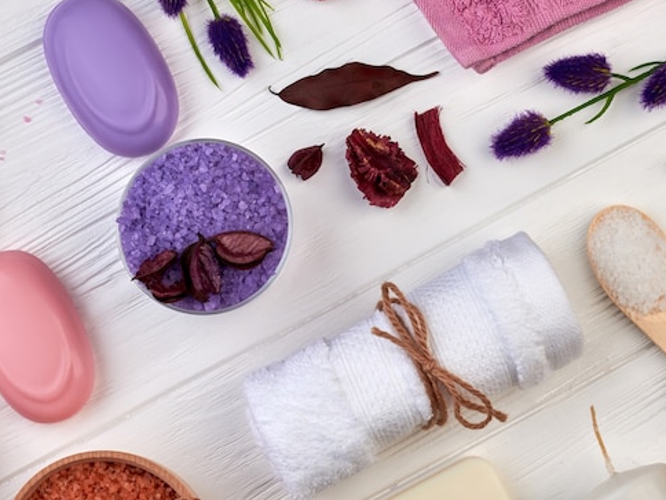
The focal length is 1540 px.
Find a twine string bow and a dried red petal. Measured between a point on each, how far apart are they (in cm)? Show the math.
Twine string bow: at (431, 365), depth ~ 68.3 cm
Dried red petal: at (436, 146), depth ~ 74.6 cm
Difference across the image ~ 10.0 cm
Depth difference = 74.6 - 68.3 = 6.3 cm
Total distance = sqrt(difference across the image**2 + depth difference**2) = sqrt(10.0**2 + 6.3**2) = 11.8 cm
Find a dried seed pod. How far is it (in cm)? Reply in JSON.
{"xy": [346, 86], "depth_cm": 74.4}
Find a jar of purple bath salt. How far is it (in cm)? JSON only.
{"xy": [207, 212], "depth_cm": 70.7}
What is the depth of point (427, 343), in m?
0.689
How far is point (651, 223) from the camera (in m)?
0.744
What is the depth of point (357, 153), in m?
0.731
